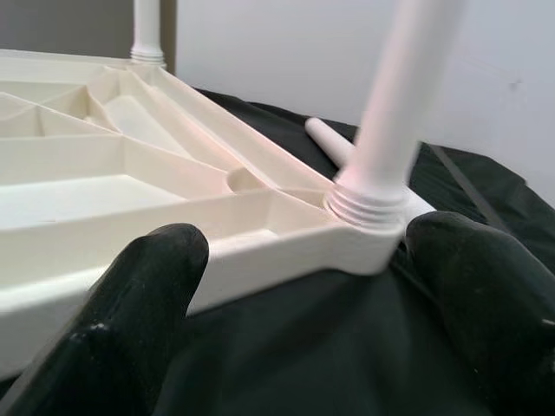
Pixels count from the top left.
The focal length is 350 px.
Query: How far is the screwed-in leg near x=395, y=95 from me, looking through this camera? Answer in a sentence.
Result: I'd say 176mm.
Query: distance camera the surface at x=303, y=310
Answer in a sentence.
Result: The camera is 188mm from the surface at x=303, y=310.
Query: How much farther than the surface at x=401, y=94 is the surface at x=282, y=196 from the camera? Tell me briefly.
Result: 52mm.
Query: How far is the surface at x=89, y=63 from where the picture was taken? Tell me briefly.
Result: Estimated at 417mm.
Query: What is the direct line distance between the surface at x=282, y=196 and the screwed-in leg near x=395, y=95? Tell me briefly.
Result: 90mm
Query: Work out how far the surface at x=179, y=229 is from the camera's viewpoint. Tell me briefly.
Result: 93mm from the camera.
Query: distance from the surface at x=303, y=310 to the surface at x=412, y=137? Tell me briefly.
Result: Estimated: 110mm.
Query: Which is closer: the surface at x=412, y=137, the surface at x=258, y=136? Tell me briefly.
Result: Looks like the surface at x=412, y=137.
